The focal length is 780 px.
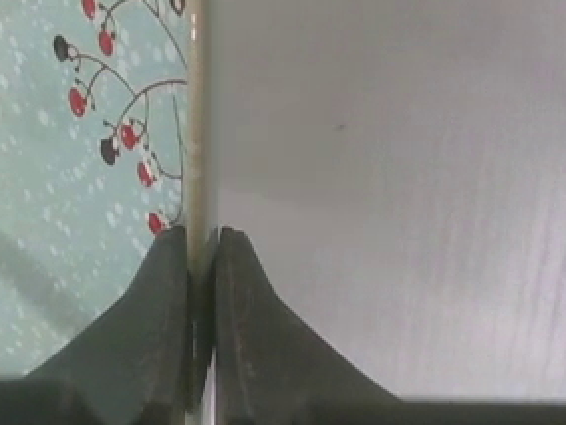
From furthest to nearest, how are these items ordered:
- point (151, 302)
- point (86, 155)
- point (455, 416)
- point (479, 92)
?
1. point (479, 92)
2. point (86, 155)
3. point (151, 302)
4. point (455, 416)

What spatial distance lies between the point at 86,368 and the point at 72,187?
0.364ft

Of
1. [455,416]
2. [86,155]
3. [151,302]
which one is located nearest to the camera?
[455,416]

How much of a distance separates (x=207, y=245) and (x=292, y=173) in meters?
0.12

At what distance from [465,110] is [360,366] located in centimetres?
8.5

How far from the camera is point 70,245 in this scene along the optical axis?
7.64 inches

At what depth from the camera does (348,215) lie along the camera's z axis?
23.6 cm

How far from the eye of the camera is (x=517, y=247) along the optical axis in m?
0.21

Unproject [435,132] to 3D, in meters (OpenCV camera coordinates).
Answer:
(0.041, -0.022, 0.214)

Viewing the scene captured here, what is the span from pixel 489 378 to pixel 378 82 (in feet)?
0.29

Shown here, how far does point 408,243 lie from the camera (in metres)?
0.23

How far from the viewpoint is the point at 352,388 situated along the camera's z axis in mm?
83

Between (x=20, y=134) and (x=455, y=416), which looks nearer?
(x=455, y=416)

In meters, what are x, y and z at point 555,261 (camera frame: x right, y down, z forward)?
(0.069, 0.012, 0.208)

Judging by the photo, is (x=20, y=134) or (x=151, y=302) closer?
(x=151, y=302)

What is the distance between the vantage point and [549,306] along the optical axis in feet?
0.70

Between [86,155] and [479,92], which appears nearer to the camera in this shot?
[86,155]

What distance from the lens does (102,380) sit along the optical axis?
0.260 ft

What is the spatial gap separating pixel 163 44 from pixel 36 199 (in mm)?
64

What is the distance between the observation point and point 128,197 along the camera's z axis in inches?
6.92

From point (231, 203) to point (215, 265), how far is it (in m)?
0.13

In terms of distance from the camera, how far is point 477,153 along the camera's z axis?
21.0 cm

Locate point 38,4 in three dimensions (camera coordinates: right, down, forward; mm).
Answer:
(-57, -48, 173)
